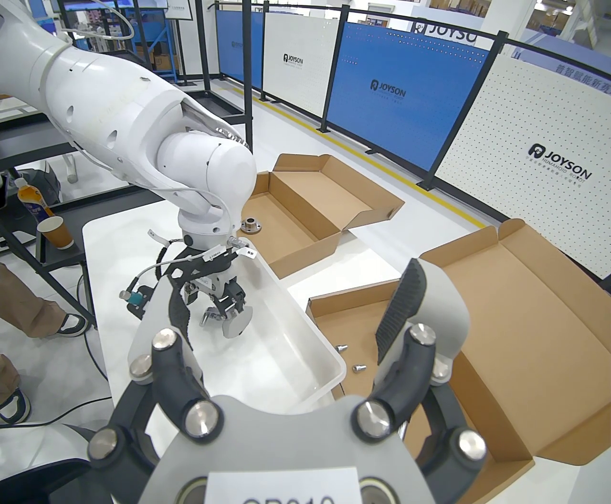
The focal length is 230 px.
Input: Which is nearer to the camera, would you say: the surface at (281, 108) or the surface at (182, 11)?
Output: surface at (182, 11)
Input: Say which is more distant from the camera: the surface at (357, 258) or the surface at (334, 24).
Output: surface at (334, 24)
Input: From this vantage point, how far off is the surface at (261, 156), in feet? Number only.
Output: 6.4
